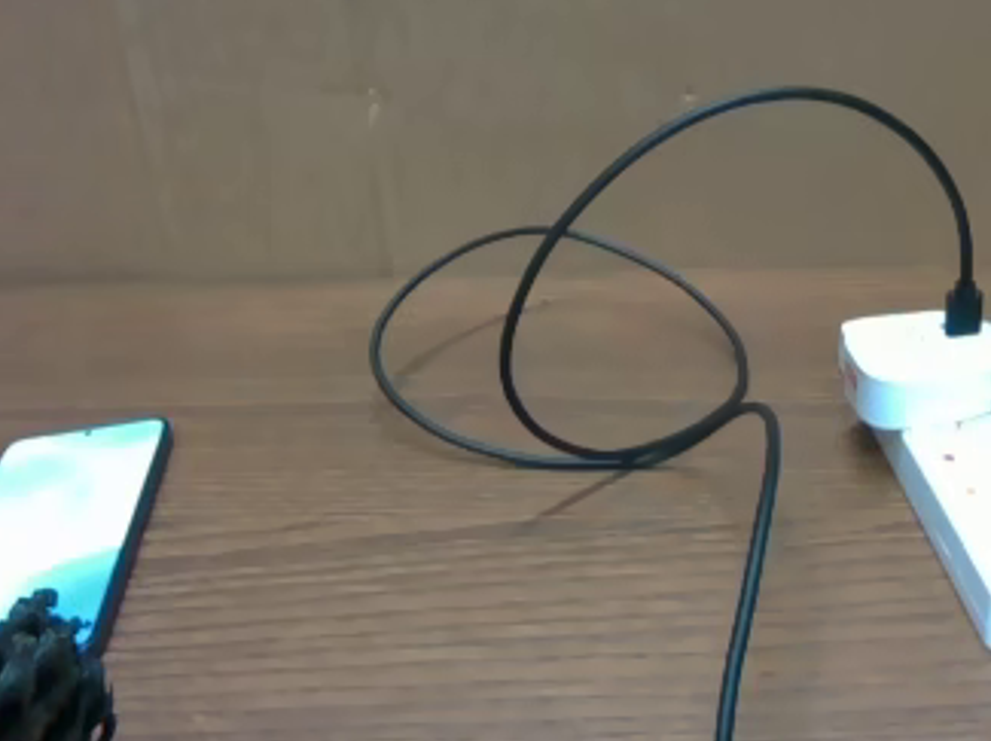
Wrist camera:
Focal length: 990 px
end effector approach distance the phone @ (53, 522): 26.2 cm
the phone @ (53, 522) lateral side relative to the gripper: left
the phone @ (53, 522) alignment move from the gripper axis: 23.1 cm left and 17.9 cm down
